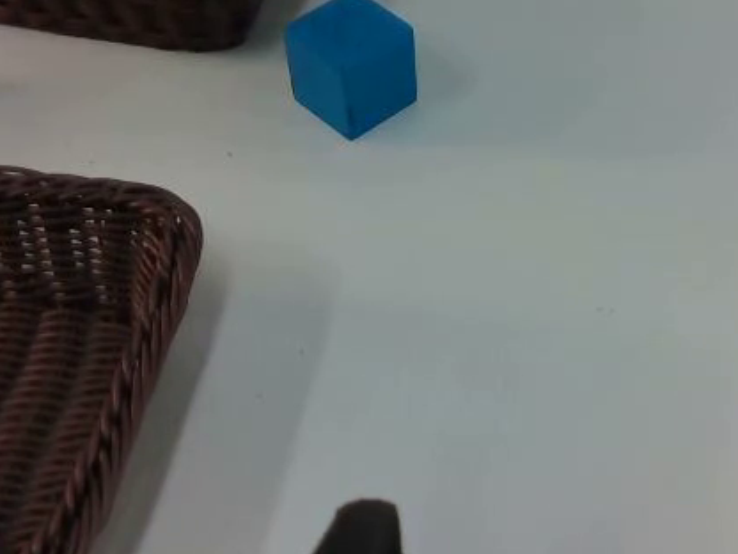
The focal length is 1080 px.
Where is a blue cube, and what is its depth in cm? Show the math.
Location: (352, 59)
Edge pixels: (322, 5), (384, 121)
Span in the image = sqrt((384 - 322)^2 + (121 - 5)^2) = 132 px
True span: about 6.7 cm
Depth = focal length * true span / span in the image = 1080 * 6.7 / 132 = 54.8 cm
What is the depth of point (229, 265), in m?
0.52
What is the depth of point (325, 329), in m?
0.49
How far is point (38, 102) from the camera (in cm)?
59.7
